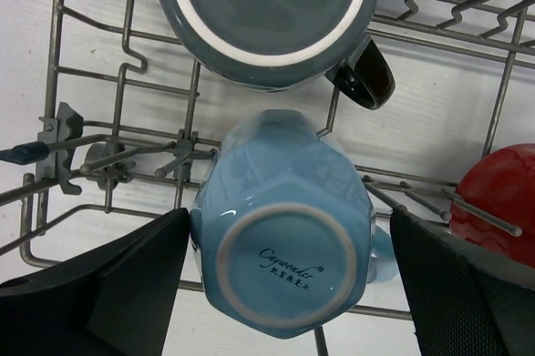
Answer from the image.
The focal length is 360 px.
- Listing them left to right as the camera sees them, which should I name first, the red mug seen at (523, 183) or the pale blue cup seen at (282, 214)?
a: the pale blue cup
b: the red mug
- a
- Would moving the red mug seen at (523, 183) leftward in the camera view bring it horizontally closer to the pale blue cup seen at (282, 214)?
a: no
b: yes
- b
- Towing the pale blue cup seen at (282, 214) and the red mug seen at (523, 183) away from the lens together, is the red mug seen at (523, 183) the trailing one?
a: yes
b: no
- b
